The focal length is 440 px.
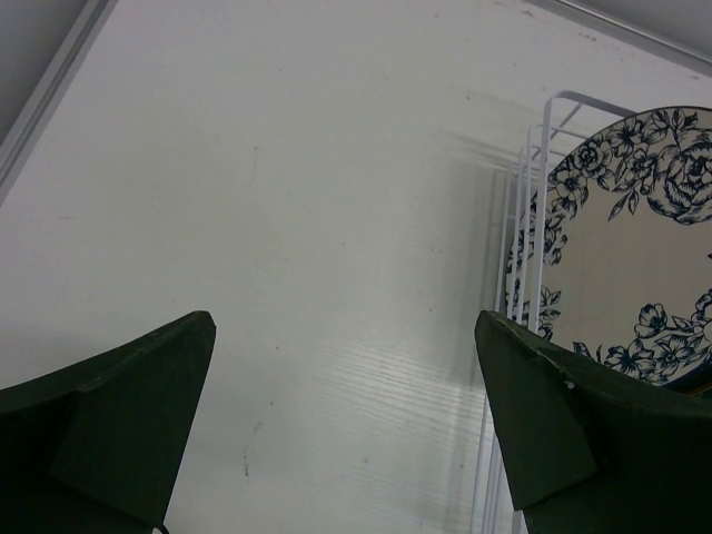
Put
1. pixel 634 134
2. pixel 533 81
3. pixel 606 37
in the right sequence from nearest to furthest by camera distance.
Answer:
pixel 634 134, pixel 533 81, pixel 606 37

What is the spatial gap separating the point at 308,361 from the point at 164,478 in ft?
0.848

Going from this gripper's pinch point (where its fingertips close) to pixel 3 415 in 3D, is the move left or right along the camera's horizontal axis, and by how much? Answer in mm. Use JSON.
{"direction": "left", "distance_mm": 47}

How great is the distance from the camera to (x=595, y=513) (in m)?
0.078

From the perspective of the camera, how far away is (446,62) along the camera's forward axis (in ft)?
1.554

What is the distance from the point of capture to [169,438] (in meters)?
0.115

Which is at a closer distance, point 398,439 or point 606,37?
point 398,439

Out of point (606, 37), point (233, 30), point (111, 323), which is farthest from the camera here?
point (606, 37)

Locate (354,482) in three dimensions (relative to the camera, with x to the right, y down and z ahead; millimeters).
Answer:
(-4, 171, 353)

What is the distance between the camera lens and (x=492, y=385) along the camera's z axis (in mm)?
132

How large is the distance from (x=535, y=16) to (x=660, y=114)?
28.7cm

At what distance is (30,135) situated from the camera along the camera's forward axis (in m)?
0.380

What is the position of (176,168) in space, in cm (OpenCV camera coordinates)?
(-16.5, -9.5, 39.0)

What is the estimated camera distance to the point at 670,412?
0.199 feet

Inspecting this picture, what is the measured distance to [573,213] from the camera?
0.368m

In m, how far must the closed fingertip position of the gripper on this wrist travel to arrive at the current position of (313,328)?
0.233

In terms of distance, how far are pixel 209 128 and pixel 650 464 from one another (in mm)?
422

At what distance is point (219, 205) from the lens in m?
0.389

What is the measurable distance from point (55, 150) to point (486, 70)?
0.438m

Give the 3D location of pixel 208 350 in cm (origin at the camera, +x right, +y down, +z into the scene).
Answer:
(-5.1, 2.6, 14.6)

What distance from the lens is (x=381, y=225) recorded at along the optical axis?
41.2 cm

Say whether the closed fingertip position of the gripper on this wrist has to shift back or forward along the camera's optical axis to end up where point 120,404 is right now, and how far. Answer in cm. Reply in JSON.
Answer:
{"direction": "back", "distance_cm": 5.7}

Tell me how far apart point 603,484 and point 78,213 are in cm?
41.4

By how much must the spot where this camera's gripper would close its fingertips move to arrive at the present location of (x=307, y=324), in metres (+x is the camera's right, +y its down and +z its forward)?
(-0.039, 0.028, 0.228)

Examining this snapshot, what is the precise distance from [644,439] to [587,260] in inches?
12.36

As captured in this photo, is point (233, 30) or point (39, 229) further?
point (233, 30)
